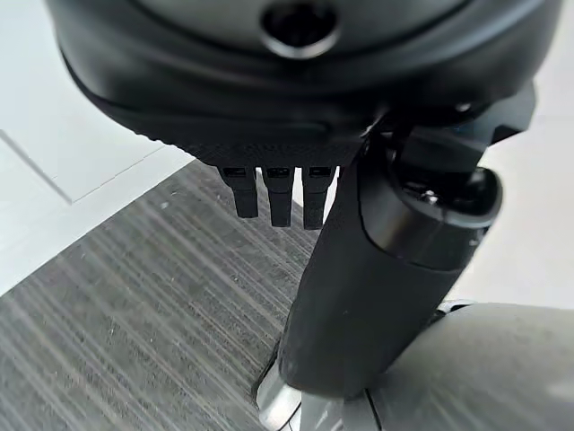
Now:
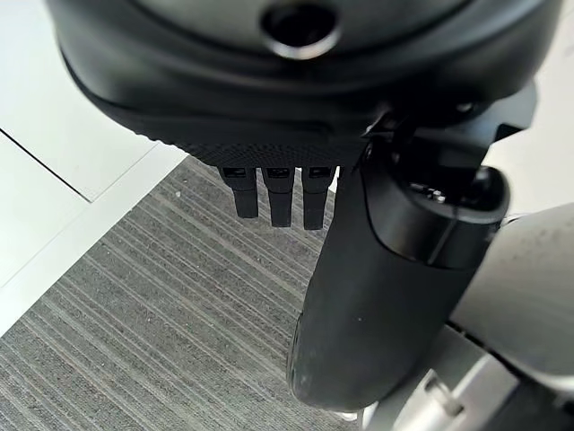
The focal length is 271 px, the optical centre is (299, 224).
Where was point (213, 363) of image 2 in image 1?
[173, 384]
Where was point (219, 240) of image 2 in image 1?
[199, 255]
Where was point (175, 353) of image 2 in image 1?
[134, 369]
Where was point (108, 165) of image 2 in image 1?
[95, 169]
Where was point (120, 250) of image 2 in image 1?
[95, 254]
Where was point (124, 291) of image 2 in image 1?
[91, 297]
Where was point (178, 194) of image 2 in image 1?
[164, 205]
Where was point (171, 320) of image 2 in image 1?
[135, 333]
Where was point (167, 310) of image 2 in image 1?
[132, 322]
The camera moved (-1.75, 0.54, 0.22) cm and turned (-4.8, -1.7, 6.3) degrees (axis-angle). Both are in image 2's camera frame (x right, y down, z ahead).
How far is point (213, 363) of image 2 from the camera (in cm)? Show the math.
Same point in image 1: (173, 384)
Lens distortion: small
Without the rotation = (173, 384) rotated by (4.8, 1.7, -6.3) degrees = (204, 365)
Shift in x = 204 - 213 = -9 px, too small to triangulate
Depth ≈ 51.8 cm
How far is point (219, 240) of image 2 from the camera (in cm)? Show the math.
Same point in image 1: (199, 255)
Lens distortion: small
Without the rotation = (199, 255) rotated by (4.8, 1.7, -6.3) degrees = (211, 242)
Shift in x = 211 - 219 = -8 px, too small to triangulate
Depth ≈ 58.8 cm
